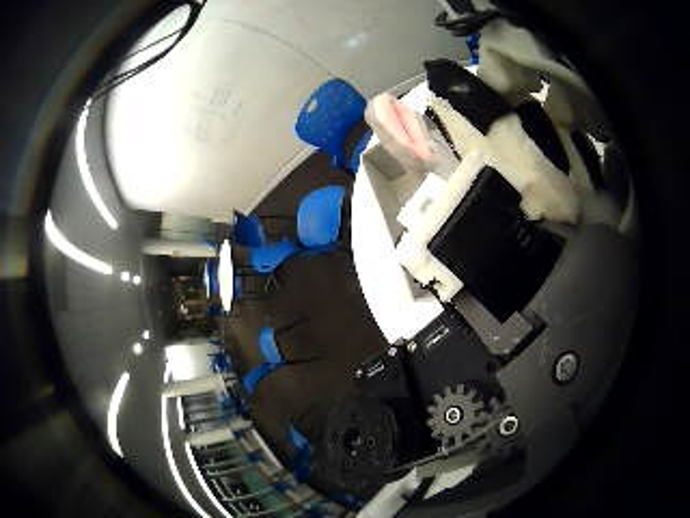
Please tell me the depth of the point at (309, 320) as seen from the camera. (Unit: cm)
187.1 centimeters, roughly.
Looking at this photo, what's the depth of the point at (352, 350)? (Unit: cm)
Looks like 146.3 centimeters.
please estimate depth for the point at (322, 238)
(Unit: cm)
Somewhere near 107.4 centimeters.
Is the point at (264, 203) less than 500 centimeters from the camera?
Yes.
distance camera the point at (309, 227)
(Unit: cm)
Close to 116.5 centimeters.
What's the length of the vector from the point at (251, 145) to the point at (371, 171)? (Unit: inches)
86.0 inches
